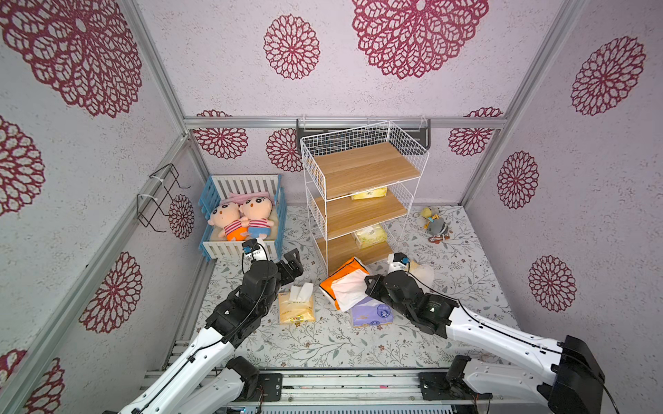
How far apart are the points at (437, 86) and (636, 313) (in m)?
0.804
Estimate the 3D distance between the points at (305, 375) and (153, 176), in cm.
77.6
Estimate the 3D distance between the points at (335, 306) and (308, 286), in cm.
13.0
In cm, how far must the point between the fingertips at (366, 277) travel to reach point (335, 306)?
13.0
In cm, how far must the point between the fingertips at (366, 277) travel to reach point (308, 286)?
20.0
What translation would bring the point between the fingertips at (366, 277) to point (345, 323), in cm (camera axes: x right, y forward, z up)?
-5.9, 8.5, -17.6
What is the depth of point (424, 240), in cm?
111.2
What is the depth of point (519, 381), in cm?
51.8
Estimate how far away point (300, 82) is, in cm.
86.2
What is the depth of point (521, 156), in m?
0.917
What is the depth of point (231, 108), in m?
0.923
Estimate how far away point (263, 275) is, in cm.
52.5
